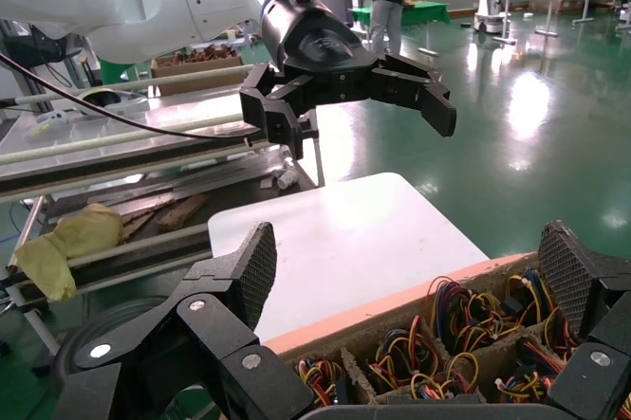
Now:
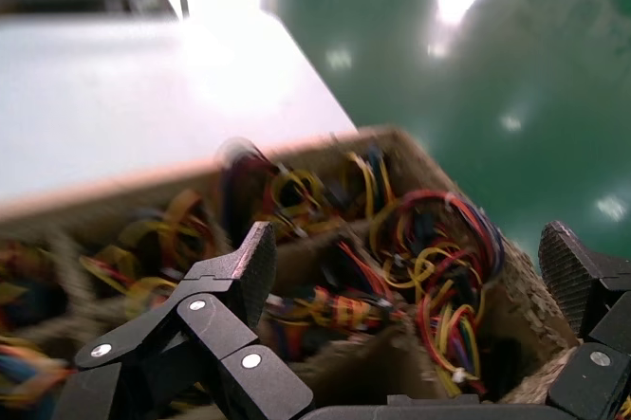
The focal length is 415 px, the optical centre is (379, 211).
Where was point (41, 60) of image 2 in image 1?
[243, 235]
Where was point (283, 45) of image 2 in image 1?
[407, 193]
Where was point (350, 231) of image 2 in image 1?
[529, 333]
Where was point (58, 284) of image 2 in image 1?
[349, 385]
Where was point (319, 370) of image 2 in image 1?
out of view
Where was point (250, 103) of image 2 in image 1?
[394, 244]
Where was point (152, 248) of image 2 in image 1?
[400, 357]
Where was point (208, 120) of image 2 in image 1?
[365, 262]
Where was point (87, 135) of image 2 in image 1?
[283, 286]
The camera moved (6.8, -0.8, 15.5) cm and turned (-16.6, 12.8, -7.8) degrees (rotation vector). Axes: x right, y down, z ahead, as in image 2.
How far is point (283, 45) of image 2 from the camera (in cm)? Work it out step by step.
Same point in image 1: (407, 193)
Lens distortion: small
Corrected for the turn = (407, 193) rotated by (16.6, -12.8, 7.8) degrees = (323, 64)
Parallax in x = 323 − 283 = 40 px
Pixels from centre = 323 − 379 = -56 px
Depth = (focal length × move right − pixels from centre × move ahead) / parallax = (415 × 6.8 − (-56) × 15.5) / 40 = (2822 − (-868)) / 40 = 3690 / 40 = 92.2 cm
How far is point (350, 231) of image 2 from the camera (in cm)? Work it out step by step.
Same point in image 1: (529, 333)
Lens distortion: small
Corrected for the turn = (529, 333) rotated by (16.6, -12.8, 7.8) degrees = (418, 218)
Parallax in x = 418 − 350 = 68 px
Pixels from centre = 418 − 379 = 39 px
Depth = (focal length × move right − pixels from centre × move ahead) / parallax = (415 × 6.8 − 39 × 15.5) / 68 = (2822 − 604.5) / 68 = 2217.5 / 68 = 32.6 cm
